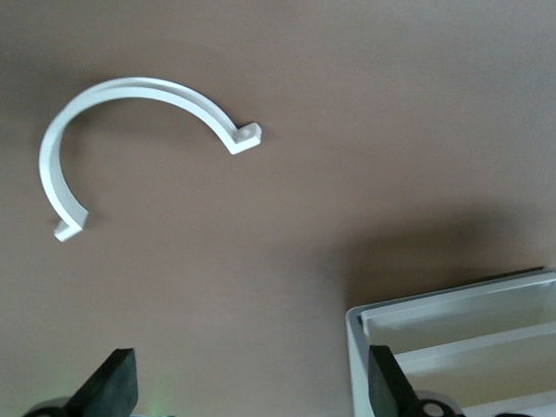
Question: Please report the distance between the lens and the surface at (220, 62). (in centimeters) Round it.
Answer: about 29 cm

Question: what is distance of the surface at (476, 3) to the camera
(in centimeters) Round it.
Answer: about 29 cm

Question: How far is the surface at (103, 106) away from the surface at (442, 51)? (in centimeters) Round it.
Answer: about 27 cm

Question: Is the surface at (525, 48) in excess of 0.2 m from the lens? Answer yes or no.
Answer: yes

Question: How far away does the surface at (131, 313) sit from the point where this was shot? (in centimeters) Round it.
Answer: about 44 cm

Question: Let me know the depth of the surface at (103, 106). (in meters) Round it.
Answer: about 0.30 m

